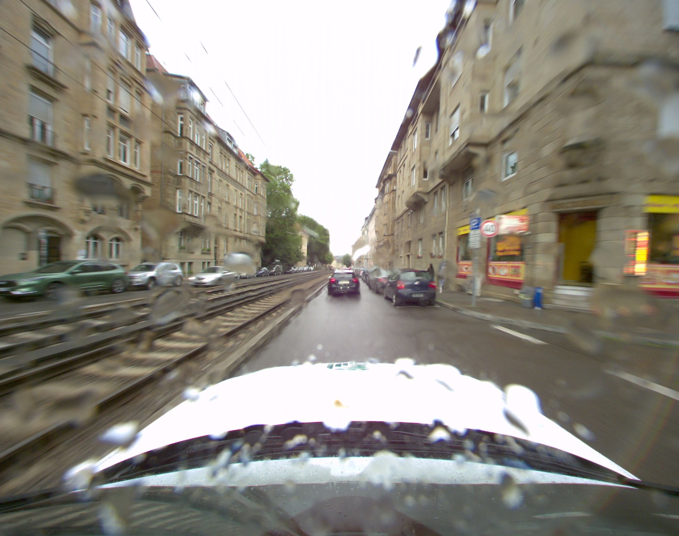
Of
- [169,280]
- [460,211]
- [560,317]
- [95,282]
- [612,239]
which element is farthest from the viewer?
[169,280]

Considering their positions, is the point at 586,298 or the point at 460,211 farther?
the point at 460,211

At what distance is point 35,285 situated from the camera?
968 cm

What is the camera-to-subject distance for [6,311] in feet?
25.1

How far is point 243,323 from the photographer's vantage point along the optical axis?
7.03 meters

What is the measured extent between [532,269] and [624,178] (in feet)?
11.3

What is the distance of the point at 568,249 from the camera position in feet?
40.8

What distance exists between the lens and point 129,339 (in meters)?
5.10

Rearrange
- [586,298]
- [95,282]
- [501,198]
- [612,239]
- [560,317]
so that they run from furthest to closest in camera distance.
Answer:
[95,282] > [501,198] > [586,298] > [612,239] > [560,317]

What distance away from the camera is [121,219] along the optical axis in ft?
60.2

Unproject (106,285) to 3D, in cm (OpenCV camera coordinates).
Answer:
(-1156, 90, 1234)

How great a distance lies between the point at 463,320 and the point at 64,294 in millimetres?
15582

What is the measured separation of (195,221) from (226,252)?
989cm

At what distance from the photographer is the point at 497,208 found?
11324mm

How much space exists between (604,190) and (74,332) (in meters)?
13.9

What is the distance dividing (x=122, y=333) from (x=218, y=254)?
30.1 metres

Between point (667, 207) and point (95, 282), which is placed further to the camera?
point (95, 282)

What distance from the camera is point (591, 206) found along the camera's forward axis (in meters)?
7.80

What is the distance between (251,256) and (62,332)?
131ft

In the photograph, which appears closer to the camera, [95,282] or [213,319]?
[213,319]

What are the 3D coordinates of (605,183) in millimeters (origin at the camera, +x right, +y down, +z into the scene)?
(7634, -2410, 7418)

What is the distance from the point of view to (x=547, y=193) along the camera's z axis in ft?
27.5

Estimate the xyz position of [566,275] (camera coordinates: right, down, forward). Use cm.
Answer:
(1091, 44, 1248)
